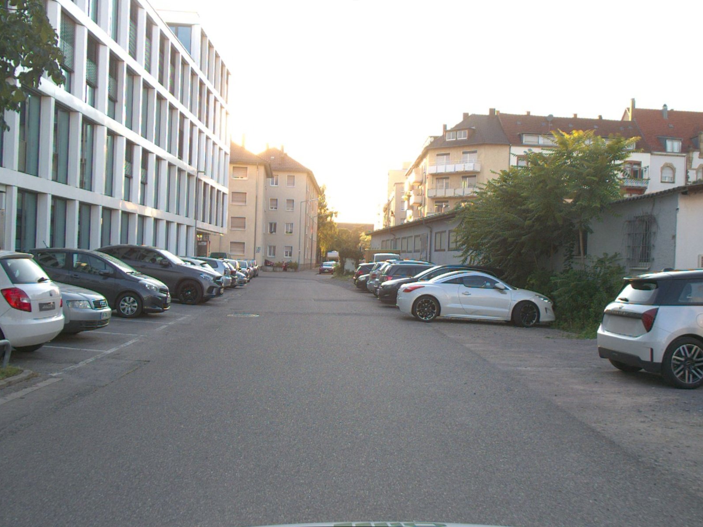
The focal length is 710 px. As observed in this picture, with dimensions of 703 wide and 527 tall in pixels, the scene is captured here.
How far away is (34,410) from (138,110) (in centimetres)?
3208

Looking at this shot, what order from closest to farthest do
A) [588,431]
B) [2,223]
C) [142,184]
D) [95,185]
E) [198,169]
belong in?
[588,431], [2,223], [95,185], [142,184], [198,169]

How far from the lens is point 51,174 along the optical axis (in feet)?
85.8

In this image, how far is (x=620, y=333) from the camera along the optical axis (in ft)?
31.9

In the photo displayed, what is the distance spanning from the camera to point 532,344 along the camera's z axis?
13.5 m

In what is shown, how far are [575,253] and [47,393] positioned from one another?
1619cm

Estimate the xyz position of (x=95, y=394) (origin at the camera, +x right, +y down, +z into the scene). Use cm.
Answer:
(-287, 139, 795)

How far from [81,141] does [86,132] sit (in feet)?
5.43

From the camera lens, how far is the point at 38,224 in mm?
26016

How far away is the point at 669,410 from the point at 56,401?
6.52m

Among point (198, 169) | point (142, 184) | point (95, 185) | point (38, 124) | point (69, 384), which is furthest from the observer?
point (198, 169)

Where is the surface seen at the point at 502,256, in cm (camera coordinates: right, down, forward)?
(513, -22, 2406)

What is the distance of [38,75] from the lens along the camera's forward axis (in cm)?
842

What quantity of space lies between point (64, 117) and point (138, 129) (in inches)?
321

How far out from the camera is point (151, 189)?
39698 millimetres

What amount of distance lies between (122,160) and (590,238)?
75.9 feet

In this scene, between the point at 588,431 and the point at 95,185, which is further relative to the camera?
the point at 95,185

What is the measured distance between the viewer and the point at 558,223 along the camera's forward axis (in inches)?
837

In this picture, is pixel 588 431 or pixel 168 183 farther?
pixel 168 183

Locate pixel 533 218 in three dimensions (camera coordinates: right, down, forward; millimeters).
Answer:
(5469, -1281, 21351)

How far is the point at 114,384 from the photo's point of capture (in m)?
8.56

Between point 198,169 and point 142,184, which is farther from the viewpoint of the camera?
point 198,169

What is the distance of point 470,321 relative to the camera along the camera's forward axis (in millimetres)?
18749
